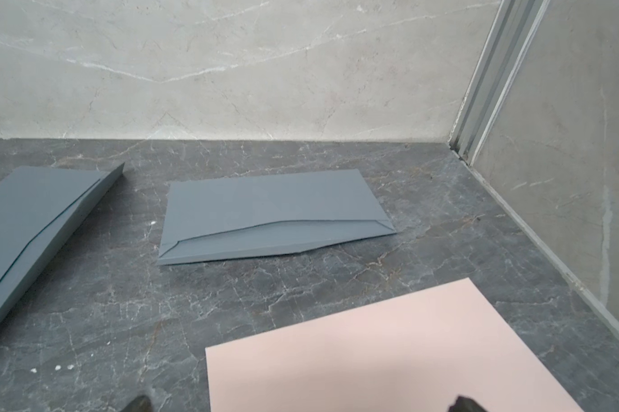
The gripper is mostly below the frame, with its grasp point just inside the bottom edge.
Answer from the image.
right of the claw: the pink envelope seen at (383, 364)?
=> yes
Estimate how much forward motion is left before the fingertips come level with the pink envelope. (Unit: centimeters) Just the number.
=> 8.3
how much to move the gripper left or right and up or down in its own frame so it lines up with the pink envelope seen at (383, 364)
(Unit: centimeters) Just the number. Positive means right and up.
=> 4.9, -7.3
